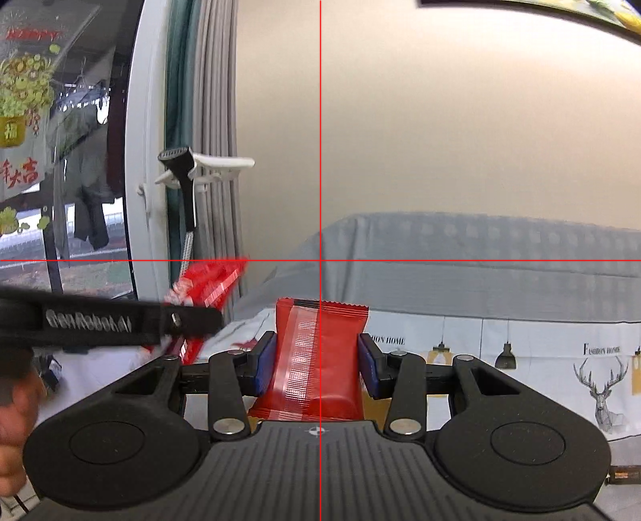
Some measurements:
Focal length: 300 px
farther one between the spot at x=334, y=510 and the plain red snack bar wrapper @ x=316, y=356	plain red snack bar wrapper @ x=316, y=356
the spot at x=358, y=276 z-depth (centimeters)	78.2
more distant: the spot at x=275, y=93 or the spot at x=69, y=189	spot at x=69, y=189
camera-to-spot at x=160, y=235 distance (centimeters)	104.4
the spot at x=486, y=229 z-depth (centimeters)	68.5
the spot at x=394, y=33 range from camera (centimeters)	76.9
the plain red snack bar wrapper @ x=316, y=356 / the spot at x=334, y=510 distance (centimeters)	9.1
